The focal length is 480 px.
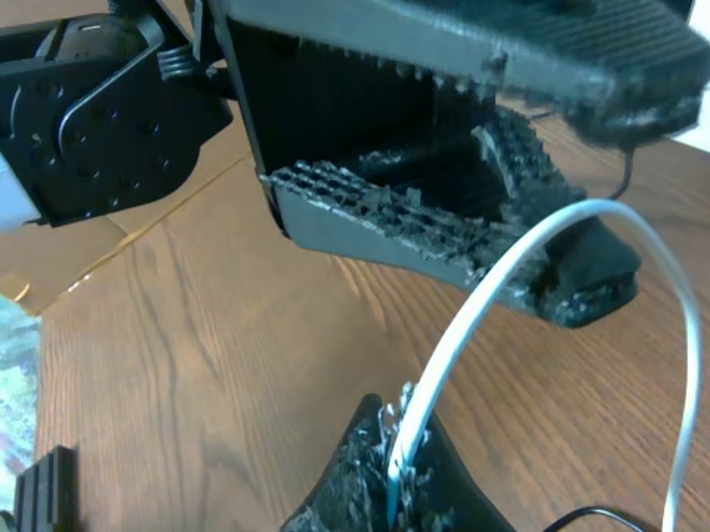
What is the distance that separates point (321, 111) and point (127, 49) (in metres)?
0.089

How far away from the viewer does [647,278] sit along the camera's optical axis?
0.396m

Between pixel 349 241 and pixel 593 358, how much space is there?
343 millimetres

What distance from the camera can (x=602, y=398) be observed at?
0.356 m

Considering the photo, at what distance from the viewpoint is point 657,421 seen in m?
0.329

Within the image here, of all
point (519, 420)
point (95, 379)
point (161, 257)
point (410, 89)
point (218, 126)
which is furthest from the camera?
point (161, 257)

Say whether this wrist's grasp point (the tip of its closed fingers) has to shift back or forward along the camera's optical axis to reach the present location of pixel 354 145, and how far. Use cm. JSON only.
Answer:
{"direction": "forward", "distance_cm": 3.6}

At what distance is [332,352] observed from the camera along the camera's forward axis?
50.7 cm

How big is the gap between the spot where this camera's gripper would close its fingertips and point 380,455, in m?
0.027

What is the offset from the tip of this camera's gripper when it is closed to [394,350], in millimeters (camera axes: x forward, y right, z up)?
(376, 34, -49)

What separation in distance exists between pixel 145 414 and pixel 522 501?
17.29 inches

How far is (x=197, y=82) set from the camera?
0.163 metres

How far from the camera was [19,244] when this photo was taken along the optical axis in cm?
79.7

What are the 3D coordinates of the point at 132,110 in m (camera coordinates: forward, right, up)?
(0.163, -0.074, 0.052)

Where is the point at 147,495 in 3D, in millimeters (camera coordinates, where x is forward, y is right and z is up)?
(503, -213, -237)

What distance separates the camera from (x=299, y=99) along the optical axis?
11.3 cm

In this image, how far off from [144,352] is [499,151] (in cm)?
64.1

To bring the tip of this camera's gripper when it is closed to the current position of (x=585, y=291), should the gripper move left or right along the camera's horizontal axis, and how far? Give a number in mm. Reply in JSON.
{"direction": "right", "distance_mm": 32}

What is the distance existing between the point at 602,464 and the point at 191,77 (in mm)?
350

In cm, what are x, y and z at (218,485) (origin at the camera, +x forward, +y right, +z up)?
(47.0, -13.2, -21.2)

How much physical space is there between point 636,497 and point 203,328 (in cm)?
50.3

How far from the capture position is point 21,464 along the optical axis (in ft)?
3.313

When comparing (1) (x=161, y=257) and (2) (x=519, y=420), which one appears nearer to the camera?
(2) (x=519, y=420)

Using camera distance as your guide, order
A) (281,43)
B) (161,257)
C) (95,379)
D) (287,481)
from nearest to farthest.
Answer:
(281,43)
(287,481)
(95,379)
(161,257)

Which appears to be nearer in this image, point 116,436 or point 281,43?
point 281,43

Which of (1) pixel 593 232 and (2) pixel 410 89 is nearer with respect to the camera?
(1) pixel 593 232

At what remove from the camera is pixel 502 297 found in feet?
0.271
